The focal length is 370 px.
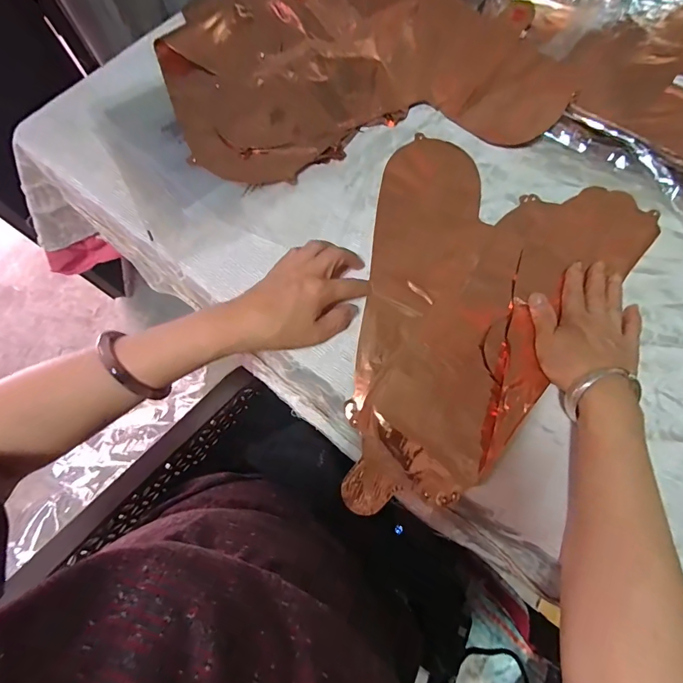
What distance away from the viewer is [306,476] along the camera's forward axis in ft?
1.46

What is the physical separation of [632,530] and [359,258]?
317 millimetres

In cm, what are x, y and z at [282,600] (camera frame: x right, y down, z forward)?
(-4.2, 18.3, 26.2)

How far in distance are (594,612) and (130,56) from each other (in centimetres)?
73.3

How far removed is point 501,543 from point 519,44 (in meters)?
0.58

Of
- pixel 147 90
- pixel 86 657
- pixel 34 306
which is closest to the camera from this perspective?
pixel 86 657

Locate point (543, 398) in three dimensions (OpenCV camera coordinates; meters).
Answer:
(0.193, 0.055, 0.355)

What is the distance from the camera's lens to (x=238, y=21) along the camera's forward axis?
0.49 meters

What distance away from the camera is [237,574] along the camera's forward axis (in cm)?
26.1

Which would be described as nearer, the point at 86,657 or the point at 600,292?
the point at 86,657

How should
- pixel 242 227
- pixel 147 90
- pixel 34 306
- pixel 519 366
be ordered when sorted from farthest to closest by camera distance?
pixel 34 306 > pixel 147 90 > pixel 242 227 > pixel 519 366

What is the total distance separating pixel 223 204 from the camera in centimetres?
41.8

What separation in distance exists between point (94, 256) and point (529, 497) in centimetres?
74.9

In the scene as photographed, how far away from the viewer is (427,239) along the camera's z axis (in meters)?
0.41

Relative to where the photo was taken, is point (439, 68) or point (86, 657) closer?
point (86, 657)

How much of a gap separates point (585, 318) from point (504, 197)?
0.17 m

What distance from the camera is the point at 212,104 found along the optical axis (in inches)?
18.13

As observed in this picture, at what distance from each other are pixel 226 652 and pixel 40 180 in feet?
1.94

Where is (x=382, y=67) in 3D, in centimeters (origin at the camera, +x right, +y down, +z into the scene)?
(5.3, -35.5, 48.0)

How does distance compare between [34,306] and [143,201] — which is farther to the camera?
[34,306]

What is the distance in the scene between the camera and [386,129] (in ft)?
1.53

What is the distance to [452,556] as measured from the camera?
1.723 ft

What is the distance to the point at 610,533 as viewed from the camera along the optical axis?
0.871 feet
